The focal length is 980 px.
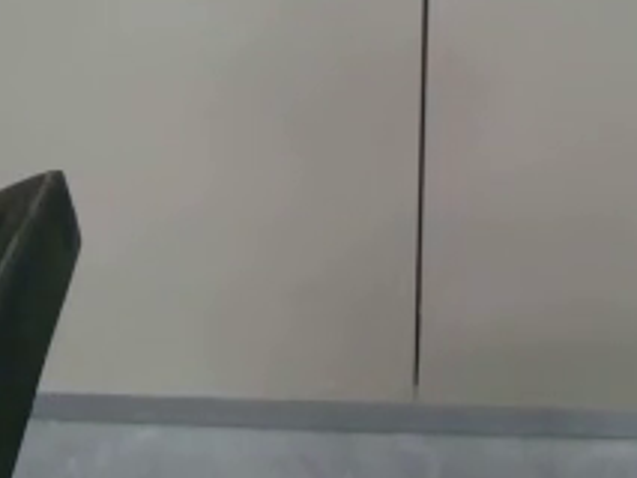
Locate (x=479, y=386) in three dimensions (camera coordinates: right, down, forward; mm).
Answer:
(120, 109, 717)

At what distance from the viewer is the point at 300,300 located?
0.667m

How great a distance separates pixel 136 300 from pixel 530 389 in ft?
0.958

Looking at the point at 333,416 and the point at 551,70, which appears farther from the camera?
the point at 333,416

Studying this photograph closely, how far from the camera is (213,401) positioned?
822 millimetres

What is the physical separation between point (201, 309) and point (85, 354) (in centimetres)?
10.5

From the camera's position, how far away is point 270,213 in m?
0.613

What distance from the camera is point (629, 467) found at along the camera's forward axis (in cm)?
80.9

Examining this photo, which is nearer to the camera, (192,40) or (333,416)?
(192,40)

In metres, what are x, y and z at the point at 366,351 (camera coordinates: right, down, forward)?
(0.035, 0.080, 0.700)

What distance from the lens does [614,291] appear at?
635mm

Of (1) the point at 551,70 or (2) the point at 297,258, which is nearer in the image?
(1) the point at 551,70

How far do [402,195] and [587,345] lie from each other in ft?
0.616

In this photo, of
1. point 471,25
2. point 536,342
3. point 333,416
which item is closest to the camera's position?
point 471,25

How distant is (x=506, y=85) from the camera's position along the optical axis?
1.736 ft

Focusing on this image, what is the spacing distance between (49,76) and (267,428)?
1.314 ft

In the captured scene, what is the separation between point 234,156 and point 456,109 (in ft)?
0.441

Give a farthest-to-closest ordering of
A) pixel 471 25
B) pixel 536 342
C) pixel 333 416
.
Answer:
pixel 333 416, pixel 536 342, pixel 471 25

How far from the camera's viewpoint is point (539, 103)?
535 millimetres

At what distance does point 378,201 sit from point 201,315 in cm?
16.6

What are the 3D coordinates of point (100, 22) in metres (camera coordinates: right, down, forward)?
(-0.115, -0.116, 0.526)

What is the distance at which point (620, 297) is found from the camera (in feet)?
2.089

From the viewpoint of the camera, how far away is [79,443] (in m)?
0.844
